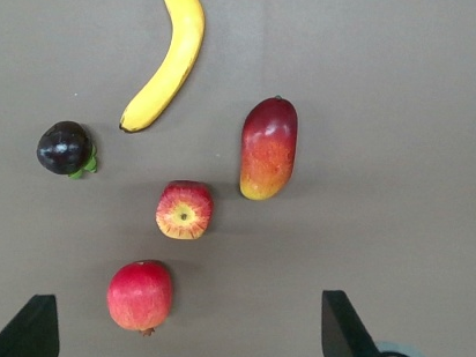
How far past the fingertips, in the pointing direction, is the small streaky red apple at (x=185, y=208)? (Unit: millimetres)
approximately 330 mm
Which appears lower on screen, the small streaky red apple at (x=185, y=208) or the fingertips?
the fingertips
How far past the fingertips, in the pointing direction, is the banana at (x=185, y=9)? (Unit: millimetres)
approximately 357 mm
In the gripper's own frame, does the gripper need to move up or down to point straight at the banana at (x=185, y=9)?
up
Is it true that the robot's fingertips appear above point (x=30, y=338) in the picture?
yes
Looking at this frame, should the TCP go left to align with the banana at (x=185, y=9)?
yes
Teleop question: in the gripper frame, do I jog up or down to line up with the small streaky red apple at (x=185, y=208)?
down
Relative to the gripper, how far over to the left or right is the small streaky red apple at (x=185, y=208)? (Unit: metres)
0.029 m left
